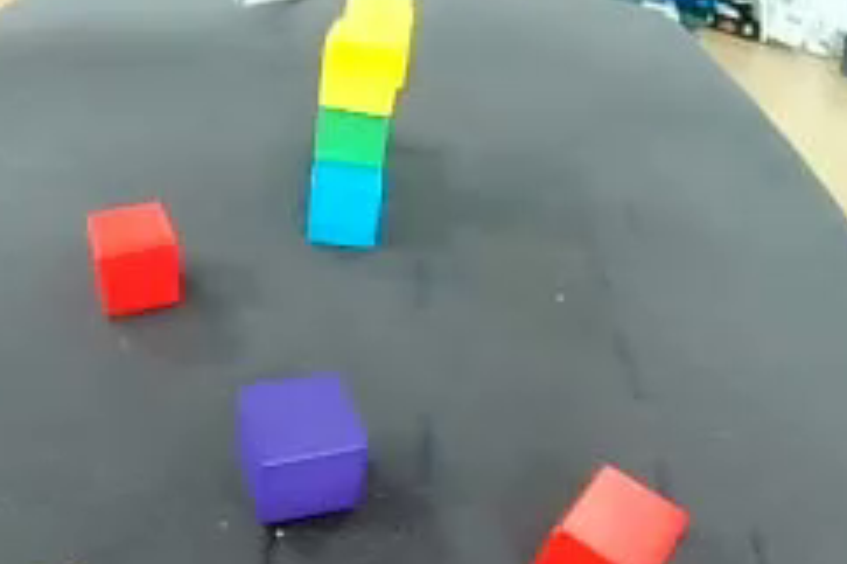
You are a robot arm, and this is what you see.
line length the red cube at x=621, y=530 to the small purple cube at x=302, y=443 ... 9 cm
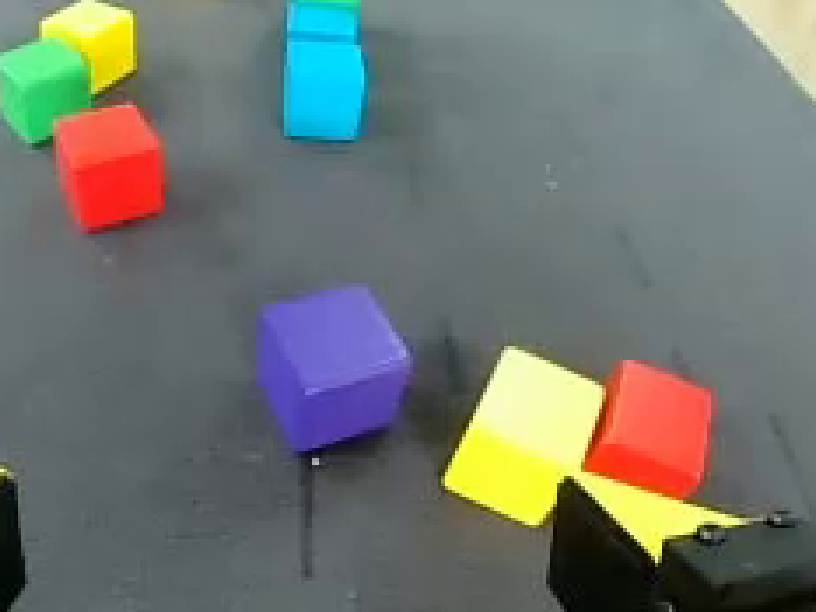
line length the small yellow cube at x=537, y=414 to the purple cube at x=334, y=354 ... 5 cm
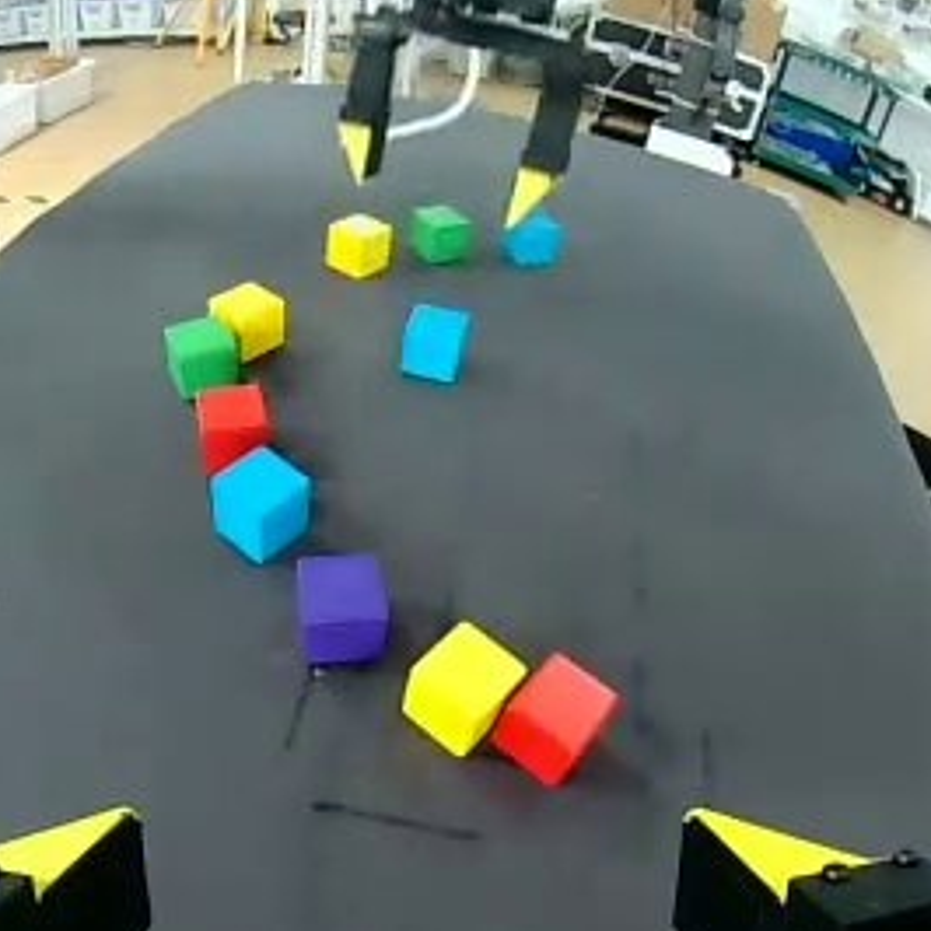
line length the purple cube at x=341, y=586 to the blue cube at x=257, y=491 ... 6 cm
